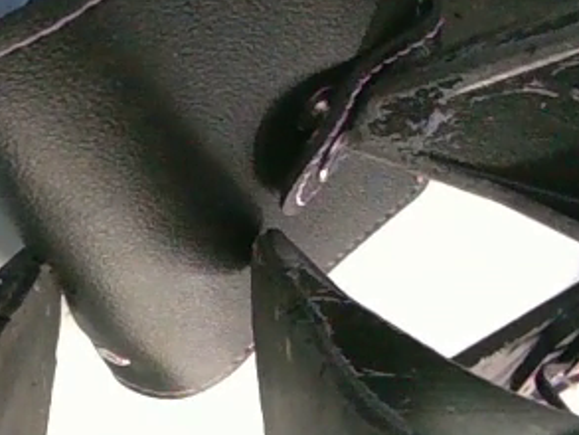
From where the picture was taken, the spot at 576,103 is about 5.5 in away.
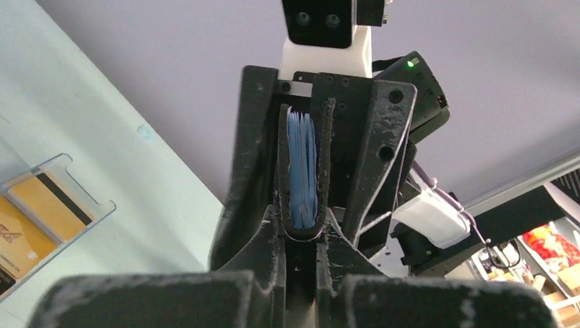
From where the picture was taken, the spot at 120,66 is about 28.5 in away.
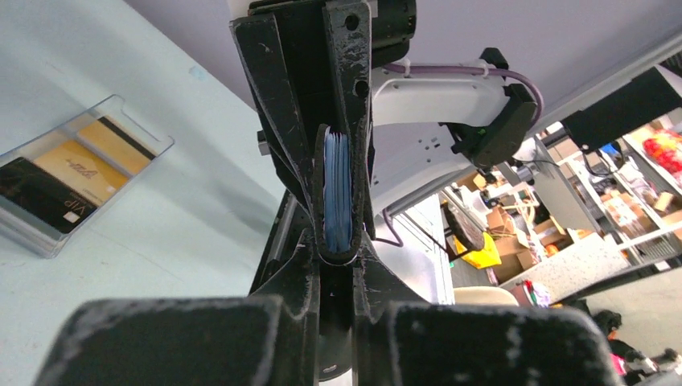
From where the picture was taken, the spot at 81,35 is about 21.0 in away.
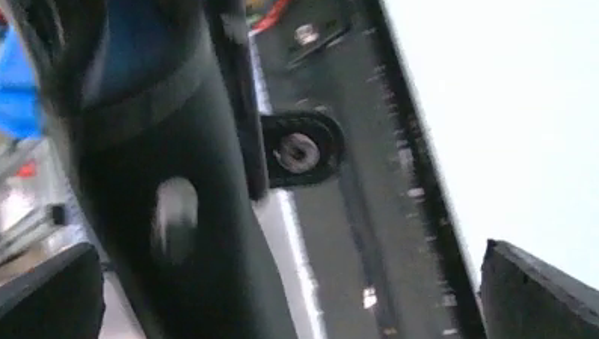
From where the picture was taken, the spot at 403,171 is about 18.0 in away.
